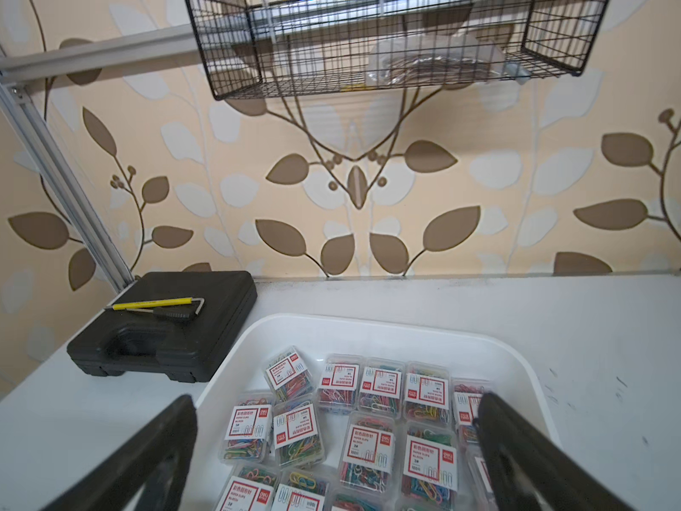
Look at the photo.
farther one between the surface at [138, 198] and the storage box at [404, 340] ... the surface at [138, 198]
direct distance the storage box at [404, 340]–the surface at [243, 167] ... 39.6cm
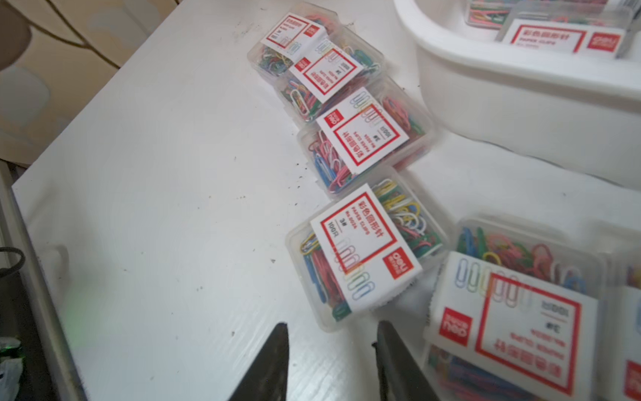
farther one between the surface at [547, 150] and the surface at [223, 201] ... the surface at [223, 201]
direct distance the storage box at [507, 93]–the surface at [223, 201] ... 17.9cm
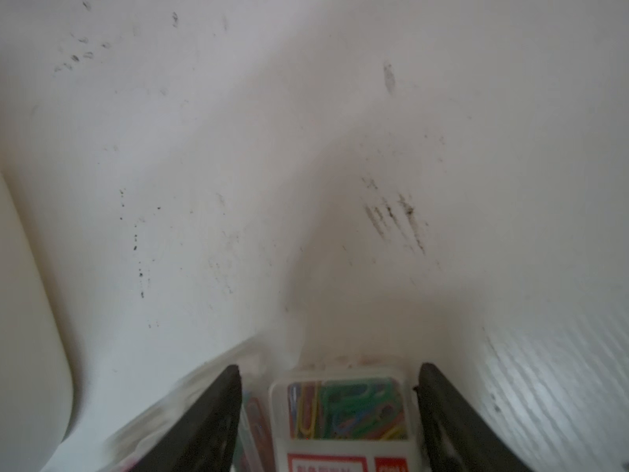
farther one between the surface at [287, 246] and the surface at [455, 342] ... the surface at [287, 246]
direct distance the surface at [181, 388]–the end box at [341, 408] ... 9.1cm
